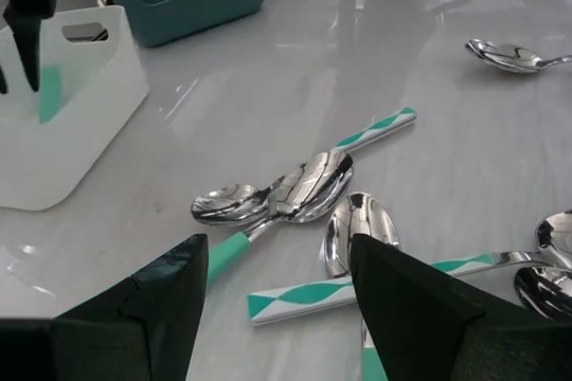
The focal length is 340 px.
To make the silver spoon located at 507,56 bump the mint-green handle located at 234,247 by a sideways shove, should the shove go leftward or rightward, as the camera sees it?
(A) leftward (B) rightward
Answer: A
If the camera were pointing due north, would the silver spoon located at 507,56 be east or west of the mint-green handle located at 234,247?
(A) west (B) east
Answer: B
